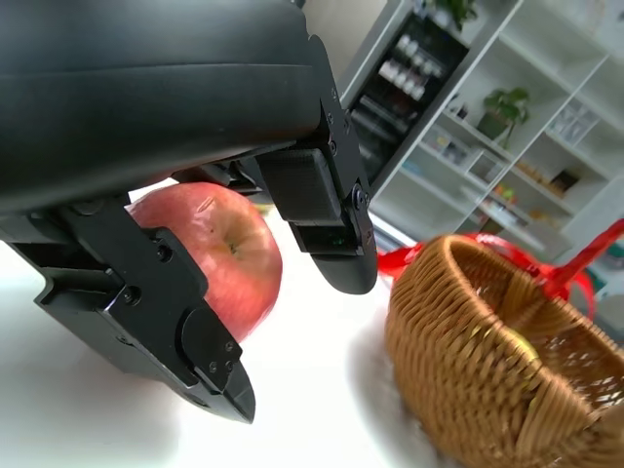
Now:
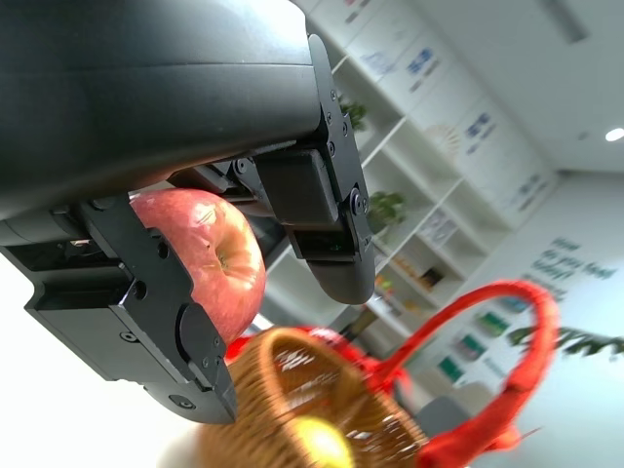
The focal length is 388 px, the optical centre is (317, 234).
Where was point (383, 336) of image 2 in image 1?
hidden
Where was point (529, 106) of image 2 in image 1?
out of view
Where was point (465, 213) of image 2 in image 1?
[610, 99]
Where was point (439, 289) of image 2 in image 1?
[573, 193]
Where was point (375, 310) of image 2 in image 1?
[499, 221]
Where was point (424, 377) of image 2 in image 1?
hidden
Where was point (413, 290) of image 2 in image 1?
[543, 196]
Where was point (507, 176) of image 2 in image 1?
out of view
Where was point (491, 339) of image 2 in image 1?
out of view
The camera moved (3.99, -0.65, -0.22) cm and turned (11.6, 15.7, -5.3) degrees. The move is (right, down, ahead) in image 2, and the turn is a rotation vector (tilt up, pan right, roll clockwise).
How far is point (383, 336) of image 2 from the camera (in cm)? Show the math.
In image 1: hidden, so can't triangulate
Estimated depth ≈ 310.5 cm
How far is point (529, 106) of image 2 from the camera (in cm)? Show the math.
In image 1: out of view, so can't triangulate
Estimated depth ≈ 322.2 cm
